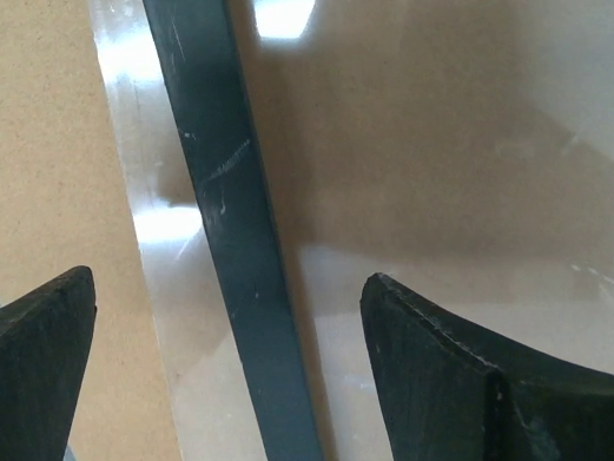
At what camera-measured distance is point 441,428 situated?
0.098m

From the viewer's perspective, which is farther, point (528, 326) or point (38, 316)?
point (528, 326)

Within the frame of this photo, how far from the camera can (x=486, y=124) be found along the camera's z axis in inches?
5.81

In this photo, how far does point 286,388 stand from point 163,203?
75mm

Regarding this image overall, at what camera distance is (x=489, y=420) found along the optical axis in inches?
3.18

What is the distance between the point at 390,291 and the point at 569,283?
2.77 inches

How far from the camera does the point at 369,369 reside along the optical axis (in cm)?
18.8

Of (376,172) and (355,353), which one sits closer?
(376,172)

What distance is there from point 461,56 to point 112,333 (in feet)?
0.505

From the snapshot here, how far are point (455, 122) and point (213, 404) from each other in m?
0.139

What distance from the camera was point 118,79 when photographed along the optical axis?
0.147 metres

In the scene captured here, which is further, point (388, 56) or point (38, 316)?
point (388, 56)

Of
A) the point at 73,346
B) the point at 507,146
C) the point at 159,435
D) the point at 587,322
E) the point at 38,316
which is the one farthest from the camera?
the point at 159,435

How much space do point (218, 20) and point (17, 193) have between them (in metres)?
0.100

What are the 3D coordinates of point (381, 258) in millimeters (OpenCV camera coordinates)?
(23, 9, 168)

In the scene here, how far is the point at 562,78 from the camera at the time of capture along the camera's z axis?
0.142 metres

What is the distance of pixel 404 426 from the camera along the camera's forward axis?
118 mm

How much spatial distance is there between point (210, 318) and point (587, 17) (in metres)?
0.143

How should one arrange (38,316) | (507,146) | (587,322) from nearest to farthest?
(38,316)
(507,146)
(587,322)

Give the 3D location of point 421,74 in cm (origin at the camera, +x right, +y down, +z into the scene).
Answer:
(3.0, -4.2, 14.3)

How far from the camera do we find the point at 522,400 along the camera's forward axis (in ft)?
0.236

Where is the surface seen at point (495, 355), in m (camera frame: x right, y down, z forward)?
(0.031, 0.021, 0.091)

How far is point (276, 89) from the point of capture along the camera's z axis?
0.146 m
